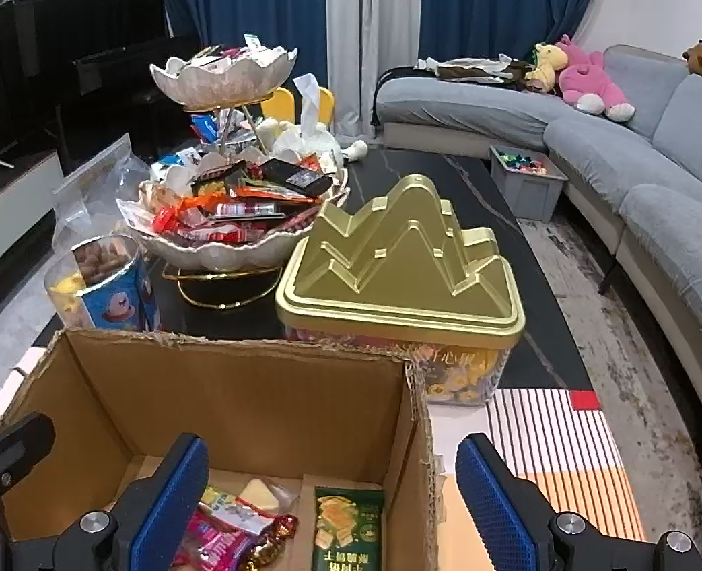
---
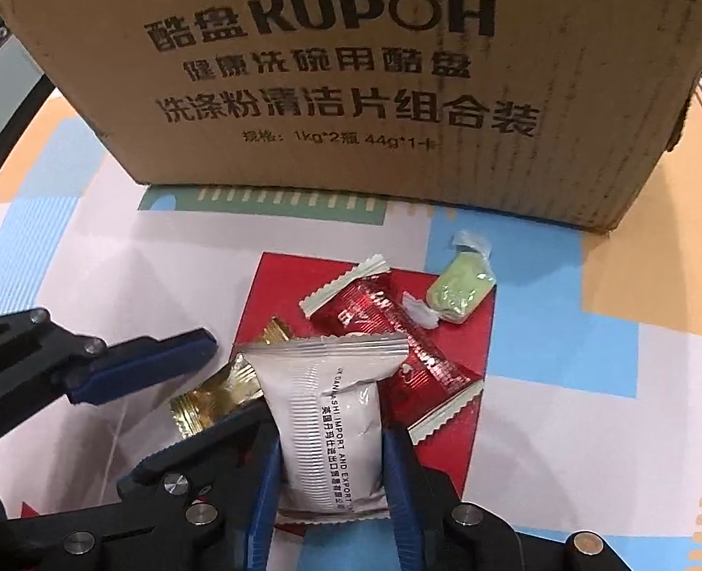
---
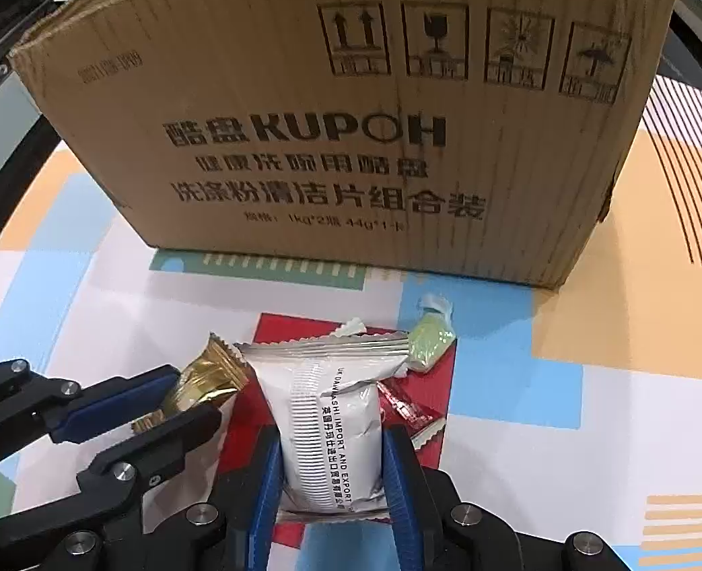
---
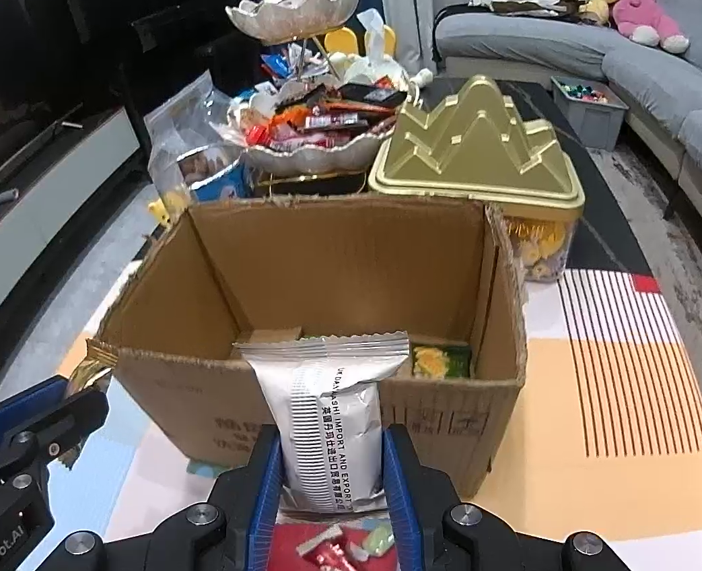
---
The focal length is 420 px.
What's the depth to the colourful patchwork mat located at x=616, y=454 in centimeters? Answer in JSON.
{"estimate_cm": 25.9}
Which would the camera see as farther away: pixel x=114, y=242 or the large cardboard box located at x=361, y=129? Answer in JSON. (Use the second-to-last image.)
{"estimate": "pixel x=114, y=242"}
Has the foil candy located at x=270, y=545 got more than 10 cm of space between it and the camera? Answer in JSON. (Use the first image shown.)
{"estimate": true}
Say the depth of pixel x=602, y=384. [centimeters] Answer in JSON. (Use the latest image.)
{"estimate_cm": 30.7}
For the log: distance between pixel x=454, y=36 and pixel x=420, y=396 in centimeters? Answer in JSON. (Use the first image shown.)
{"estimate_cm": 251.1}
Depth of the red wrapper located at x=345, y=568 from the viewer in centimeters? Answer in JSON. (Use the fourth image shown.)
{"estimate_cm": 21.8}
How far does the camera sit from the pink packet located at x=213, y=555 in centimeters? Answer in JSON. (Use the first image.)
{"estimate_cm": 21.3}
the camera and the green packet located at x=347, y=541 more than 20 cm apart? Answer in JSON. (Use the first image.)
{"estimate": true}
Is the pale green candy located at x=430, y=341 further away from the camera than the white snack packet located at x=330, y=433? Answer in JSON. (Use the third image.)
{"estimate": true}
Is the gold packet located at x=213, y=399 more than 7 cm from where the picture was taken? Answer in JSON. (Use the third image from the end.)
{"estimate": true}
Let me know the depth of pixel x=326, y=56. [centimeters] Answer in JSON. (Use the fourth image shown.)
{"estimate_cm": 83.1}
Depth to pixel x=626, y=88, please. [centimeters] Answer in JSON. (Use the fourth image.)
{"estimate_cm": 117.0}
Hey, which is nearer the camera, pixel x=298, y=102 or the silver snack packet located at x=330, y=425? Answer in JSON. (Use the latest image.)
{"estimate": "silver snack packet located at x=330, y=425"}
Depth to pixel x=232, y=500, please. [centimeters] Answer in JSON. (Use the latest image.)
{"estimate_cm": 8.0}
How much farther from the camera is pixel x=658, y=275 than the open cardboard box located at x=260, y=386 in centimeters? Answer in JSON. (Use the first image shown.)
{"estimate_cm": 61.7}
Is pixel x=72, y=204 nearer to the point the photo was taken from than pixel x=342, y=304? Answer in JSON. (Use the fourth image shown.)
{"estimate": false}
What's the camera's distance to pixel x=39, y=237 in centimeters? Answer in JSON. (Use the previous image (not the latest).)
{"estimate_cm": 27.6}
